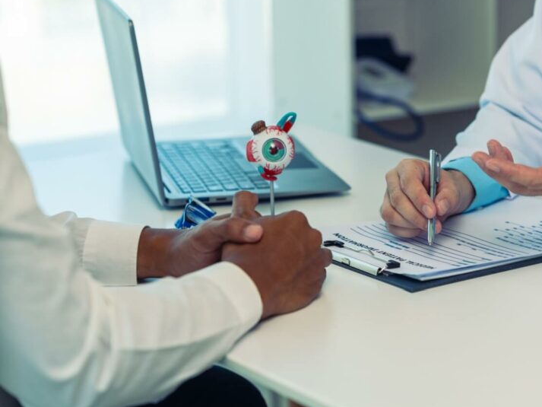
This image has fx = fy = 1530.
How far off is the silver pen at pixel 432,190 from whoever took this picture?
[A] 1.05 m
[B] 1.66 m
[B] 1.66 m
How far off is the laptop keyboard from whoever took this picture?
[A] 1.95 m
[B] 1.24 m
[A] 1.95 m
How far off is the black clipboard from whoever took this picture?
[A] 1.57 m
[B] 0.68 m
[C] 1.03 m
[A] 1.57 m
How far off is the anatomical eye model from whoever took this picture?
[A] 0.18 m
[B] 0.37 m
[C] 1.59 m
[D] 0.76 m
[C] 1.59 m
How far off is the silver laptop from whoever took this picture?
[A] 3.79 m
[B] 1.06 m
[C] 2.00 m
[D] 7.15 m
[C] 2.00 m
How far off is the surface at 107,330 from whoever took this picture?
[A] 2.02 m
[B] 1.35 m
[B] 1.35 m
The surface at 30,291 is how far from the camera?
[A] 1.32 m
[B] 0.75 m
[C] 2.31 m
[A] 1.32 m
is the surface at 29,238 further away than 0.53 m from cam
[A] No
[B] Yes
[B] Yes
